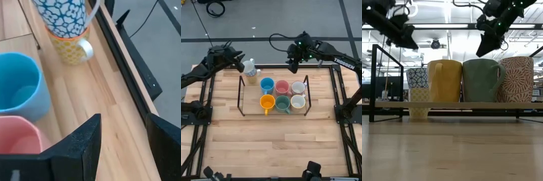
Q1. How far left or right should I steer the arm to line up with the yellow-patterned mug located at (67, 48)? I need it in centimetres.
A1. left: 9.3

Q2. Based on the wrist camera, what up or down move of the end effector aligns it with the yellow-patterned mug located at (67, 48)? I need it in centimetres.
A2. up: 2.2

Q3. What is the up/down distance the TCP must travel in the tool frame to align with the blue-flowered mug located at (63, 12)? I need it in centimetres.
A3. up: 8.1

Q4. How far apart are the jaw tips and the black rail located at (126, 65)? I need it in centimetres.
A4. 29.5

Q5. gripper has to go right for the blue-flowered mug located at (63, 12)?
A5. no

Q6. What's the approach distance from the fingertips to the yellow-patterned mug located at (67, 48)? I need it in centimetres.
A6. 22.9

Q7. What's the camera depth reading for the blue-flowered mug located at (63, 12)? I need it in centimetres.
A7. 24.7

